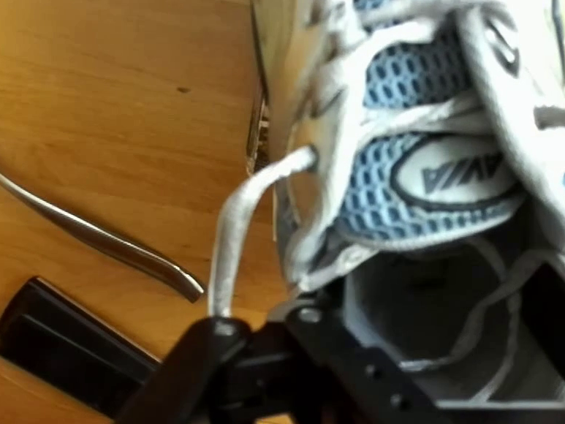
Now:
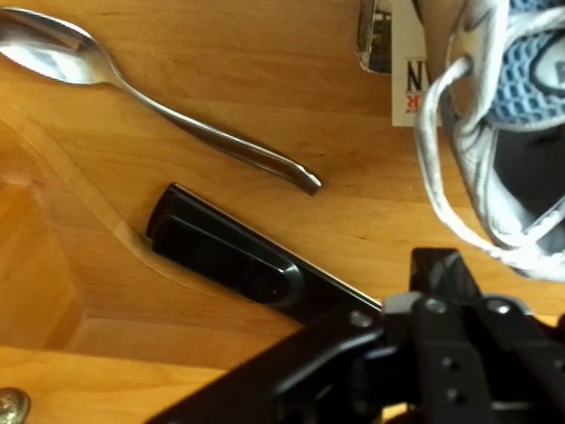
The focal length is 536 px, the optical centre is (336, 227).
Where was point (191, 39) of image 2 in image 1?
[68, 124]
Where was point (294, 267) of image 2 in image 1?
hidden
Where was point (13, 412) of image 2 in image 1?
out of view
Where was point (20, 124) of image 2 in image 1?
out of view
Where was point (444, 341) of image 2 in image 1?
on the gripper
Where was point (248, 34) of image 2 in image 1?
[132, 126]
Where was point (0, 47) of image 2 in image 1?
out of view
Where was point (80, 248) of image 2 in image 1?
out of view
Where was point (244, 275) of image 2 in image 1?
[105, 389]
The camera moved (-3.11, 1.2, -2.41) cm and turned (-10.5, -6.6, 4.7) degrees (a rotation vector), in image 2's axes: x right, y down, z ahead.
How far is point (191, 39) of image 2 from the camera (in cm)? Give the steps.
Same point in image 1: (68, 124)
Lens distortion: small
Without the rotation = (68, 124) rotated by (10.5, 6.6, -4.7) degrees = (119, 46)
Shift in x = 119 - 191 = -72 px
Pixels from centre = 119 - 336 = -217 px
Depth = (focal length * move right - pixels from centre * move ahead) / shift = (536 * (-3.11) - (-217) * (-2.41)) / (-72) = (-1666.96 - 522.97) / (-72) = -2189.93 / (-72) = 30.4 cm
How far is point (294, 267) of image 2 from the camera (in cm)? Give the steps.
Same point in image 1: hidden, so can't triangulate
Estimated depth ≈ 38.8 cm
